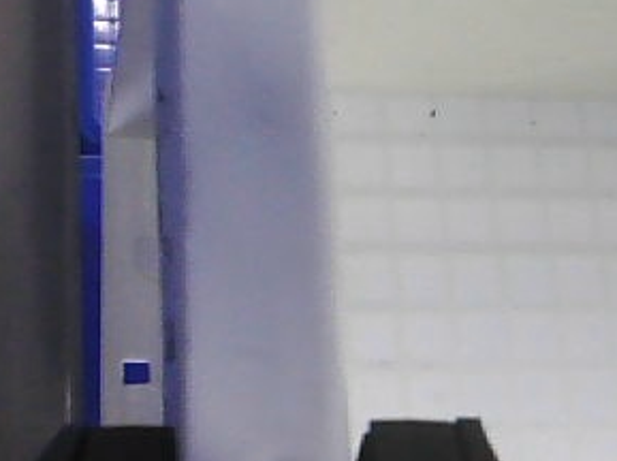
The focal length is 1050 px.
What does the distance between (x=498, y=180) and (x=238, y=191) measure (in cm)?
25.5

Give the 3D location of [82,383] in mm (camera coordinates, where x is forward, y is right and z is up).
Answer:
(270, -58, -39)

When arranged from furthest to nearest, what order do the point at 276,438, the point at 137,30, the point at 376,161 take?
the point at 376,161
the point at 137,30
the point at 276,438

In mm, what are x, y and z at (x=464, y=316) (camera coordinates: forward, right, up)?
(336, 49, -27)

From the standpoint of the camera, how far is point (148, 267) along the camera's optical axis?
9.57 inches

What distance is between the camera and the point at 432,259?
1.111ft

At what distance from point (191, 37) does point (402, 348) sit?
0.23 m

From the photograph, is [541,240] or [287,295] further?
[541,240]

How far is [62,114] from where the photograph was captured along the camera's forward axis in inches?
11.44

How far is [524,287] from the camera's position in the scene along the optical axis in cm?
34.3

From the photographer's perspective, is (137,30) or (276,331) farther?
(137,30)

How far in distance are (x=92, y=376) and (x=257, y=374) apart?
0.605 ft

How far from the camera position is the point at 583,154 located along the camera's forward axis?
36.0 centimetres

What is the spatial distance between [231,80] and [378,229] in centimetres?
22.8

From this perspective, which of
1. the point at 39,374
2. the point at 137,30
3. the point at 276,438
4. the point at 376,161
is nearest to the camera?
the point at 276,438

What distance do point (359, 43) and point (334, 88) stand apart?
0.104 ft

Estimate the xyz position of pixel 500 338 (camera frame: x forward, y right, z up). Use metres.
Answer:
(0.337, 0.061, -0.034)

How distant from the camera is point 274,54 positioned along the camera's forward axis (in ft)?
0.37

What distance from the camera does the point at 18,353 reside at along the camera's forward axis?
0.26 m

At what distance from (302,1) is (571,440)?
24.9 centimetres

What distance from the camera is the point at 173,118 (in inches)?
4.31

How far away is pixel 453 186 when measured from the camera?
1.137 ft
